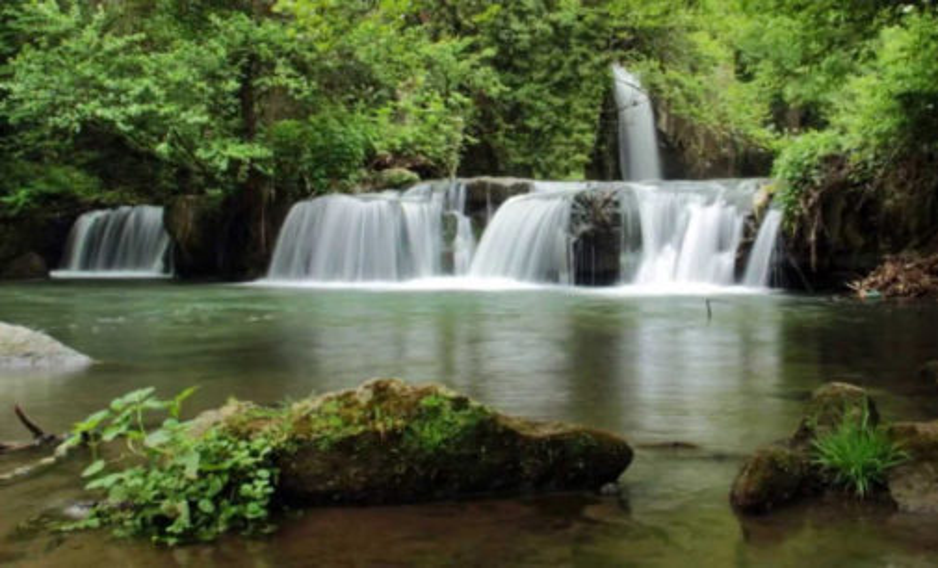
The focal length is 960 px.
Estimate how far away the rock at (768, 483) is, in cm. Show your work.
Edge pixels: (729, 503), (815, 467)
True size ≈ 40.1 cm
Size in pixels = sqrt((815 - 729)^2 + (503 - 467)^2) = 93 px
Distance from the camera = focal length * true size / size in pixels = 960 * 40.1 / 93 = 413.9 cm
